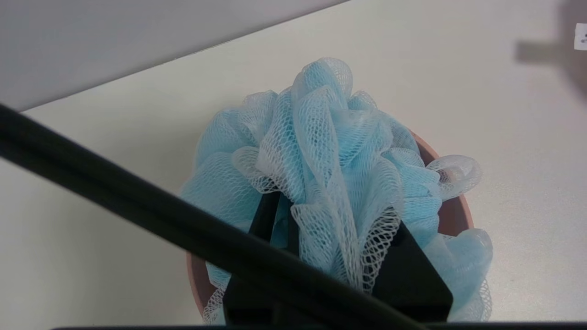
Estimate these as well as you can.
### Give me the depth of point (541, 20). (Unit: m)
around 0.244 m

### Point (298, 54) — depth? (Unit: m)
around 0.262 m

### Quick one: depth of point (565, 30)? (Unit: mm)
around 240 mm

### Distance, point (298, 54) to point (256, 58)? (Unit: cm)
around 3.8 cm

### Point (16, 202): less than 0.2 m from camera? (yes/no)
no

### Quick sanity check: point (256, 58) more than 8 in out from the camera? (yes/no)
yes

